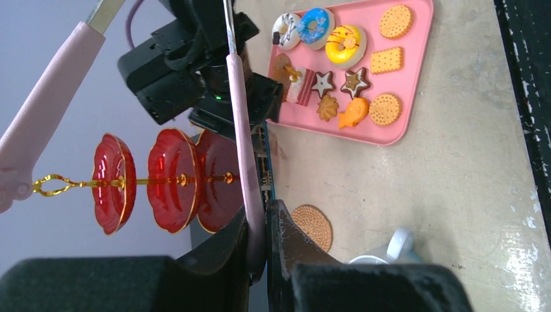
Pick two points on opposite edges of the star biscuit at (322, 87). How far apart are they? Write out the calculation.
Actual size ≈ 4.0 cm
Opposite edges: (322, 74), (323, 96)
Size in the image = sqrt((323 - 322)^2 + (96 - 74)^2) = 22 px
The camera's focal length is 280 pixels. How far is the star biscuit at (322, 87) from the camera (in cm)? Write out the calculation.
Distance from the camera = focal length * actual size / size in the image = 280 * 4.0 / 22 = 50.9 cm
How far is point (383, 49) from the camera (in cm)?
42.3
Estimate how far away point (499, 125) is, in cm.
32.9
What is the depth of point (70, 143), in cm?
62.2
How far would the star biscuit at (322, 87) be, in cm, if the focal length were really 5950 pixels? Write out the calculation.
Distance from the camera = focal length * actual size / size in the image = 5950 * 4.0 / 22 = 1081.8 cm
